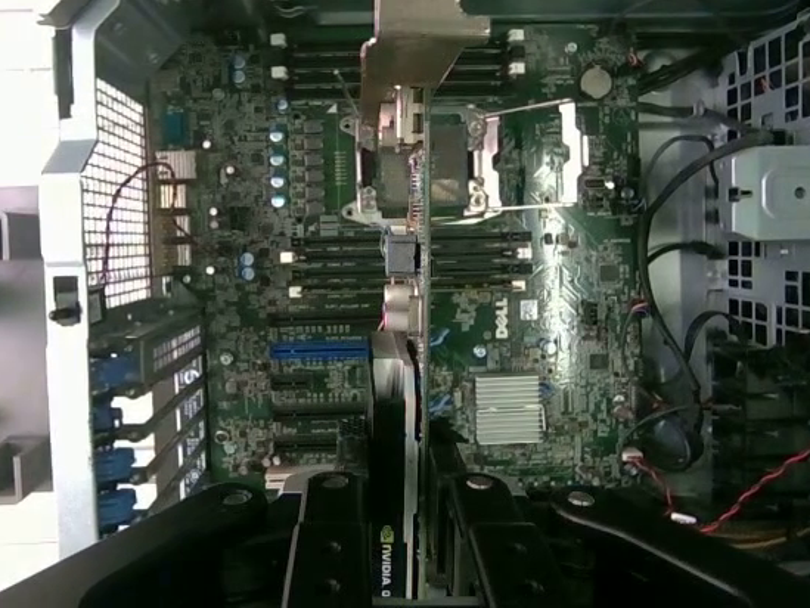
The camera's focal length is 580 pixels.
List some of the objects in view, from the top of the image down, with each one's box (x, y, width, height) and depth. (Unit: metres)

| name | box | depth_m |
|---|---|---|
| green computer motherboard | [150, 25, 487, 462] | 0.378 |
| black cable | [648, 241, 78, 22] | 0.386 |
| black cable | [683, 310, 65, 50] | 0.362 |
| silver heatsink | [475, 375, 68, 71] | 0.376 |

